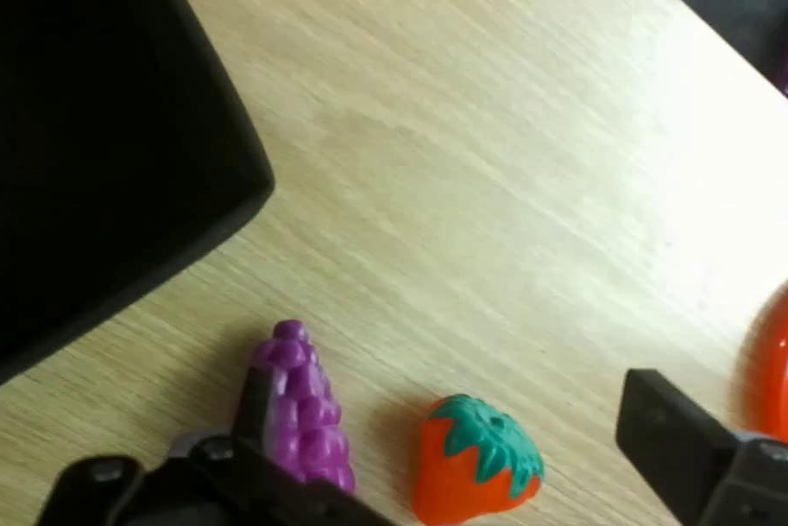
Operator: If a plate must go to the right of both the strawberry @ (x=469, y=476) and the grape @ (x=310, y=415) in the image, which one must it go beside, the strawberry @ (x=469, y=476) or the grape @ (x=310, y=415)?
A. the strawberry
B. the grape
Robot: A. the strawberry
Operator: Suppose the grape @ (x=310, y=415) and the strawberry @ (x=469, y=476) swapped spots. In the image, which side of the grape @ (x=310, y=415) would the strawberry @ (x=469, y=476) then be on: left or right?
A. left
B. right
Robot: A. left
